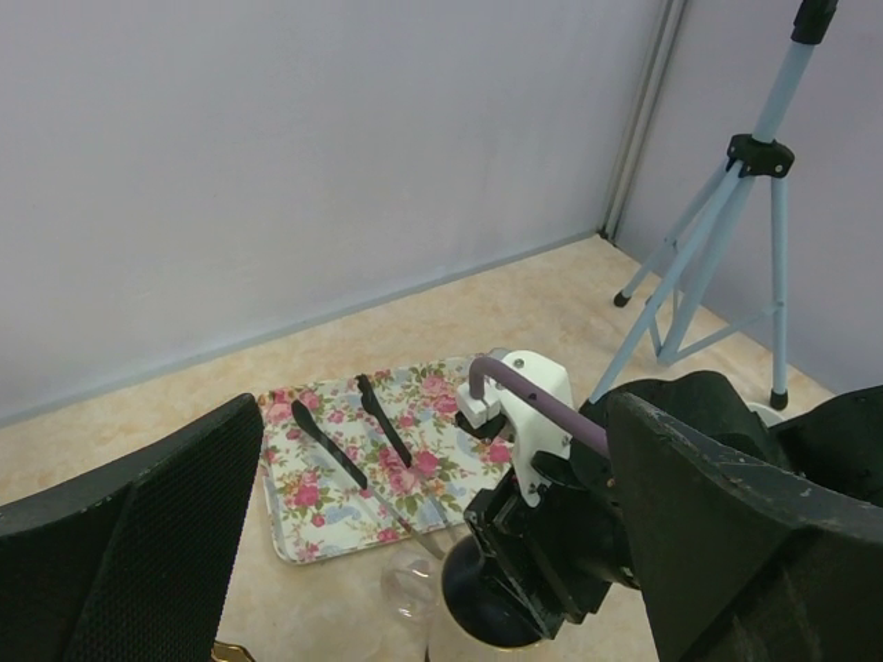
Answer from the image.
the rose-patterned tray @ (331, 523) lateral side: Left
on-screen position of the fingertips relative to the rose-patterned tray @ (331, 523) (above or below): Above
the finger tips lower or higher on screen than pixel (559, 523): Higher
